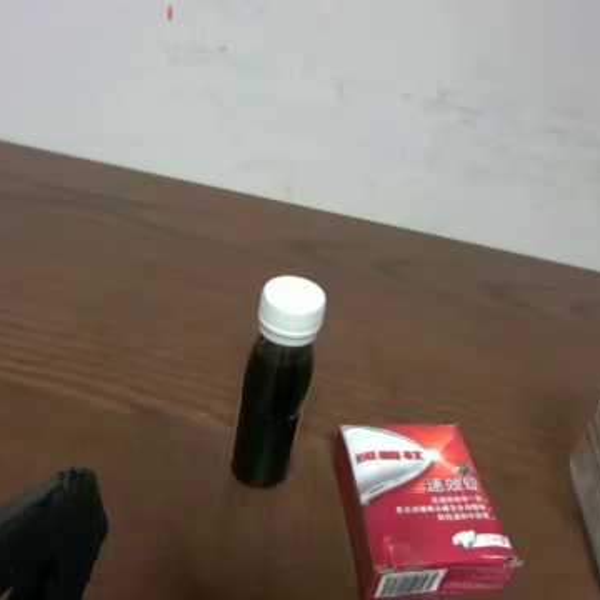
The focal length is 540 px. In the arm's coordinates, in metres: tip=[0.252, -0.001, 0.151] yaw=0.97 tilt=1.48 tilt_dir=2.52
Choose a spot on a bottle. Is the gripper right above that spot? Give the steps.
Bottle: pixel (279, 375)
Going straight down, the gripper lands: below the image
Offset right in the image ≈ -0.012 m
Offset up in the image ≈ 0.132 m
Image right, in the arm's axes = (cos(yaw), sin(yaw)) = (cos(0.97), sin(0.97)) = (0.565, 0.825)
Image up, in the arm's axes = (-sin(yaw), cos(yaw)) = (-0.825, 0.565)
Move = offset right × image right + offset up × image up = -0.012 × (0.565, 0.825) + 0.132 × (-0.825, 0.565) = (-0.116, 0.065) m
Goal = tip + move = (0.252, -0.001) + (-0.116, 0.065) = (0.136, 0.064) m
Length of the move = √((-0.116)² + 0.065²) = 0.133 m
Lined up (within 0.02 m)? 0.133 ≥ 0.02, so no
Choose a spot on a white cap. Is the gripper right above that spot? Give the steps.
White cap: pixel (294, 297)
Going straight down, the gripper lands: below the image
Offset right in the image ≈ -0.012 m
Offset up in the image ≈ 0.141 m
Image right, in the arm's axes = (cos(yaw), sin(yaw)) = (cos(0.97), sin(0.97)) = (0.565, 0.825)
Image up, in the arm's axes = (-sin(yaw), cos(yaw)) = (-0.825, 0.565)
Move = offset right × image right + offset up × image up = -0.012 × (0.565, 0.825) + 0.141 × (-0.825, 0.565) = (-0.123, 0.070) m
Goal = tip + move = (0.252, -0.001) + (-0.123, 0.070) = (0.129, 0.069) m
Length of the move = √((-0.123)² + 0.070²) = 0.142 m
Lined up (within 0.02 m)? 0.142 ≥ 0.02, so no
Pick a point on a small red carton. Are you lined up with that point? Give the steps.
Small red carton: pixel (430, 544)
Going straight down, the gripper lands: below the image
Offset right in the image ≈ 0.070 m
Offset up in the image ≈ 0.088 m
Image right, in the arm's axes = (cos(yaw), sin(yaw)) = (cos(0.97), sin(0.97)) = (0.565, 0.825)
Image up, in the arm's axes = (-sin(yaw), cos(yaw)) = (-0.825, 0.565)
Move = offset right × image right + offset up × image up = 0.070 × (0.565, 0.825) + 0.088 × (-0.825, 0.565) = (-0.033, 0.107) m
Goal = tip + move = (0.252, -0.001) + (-0.033, 0.107) = (0.219, 0.106) m
Length of the move = √((-0.033)² + 0.107²) = 0.112 m
Lined up (within 0.02 m)? 0.112 ≥ 0.02, so no
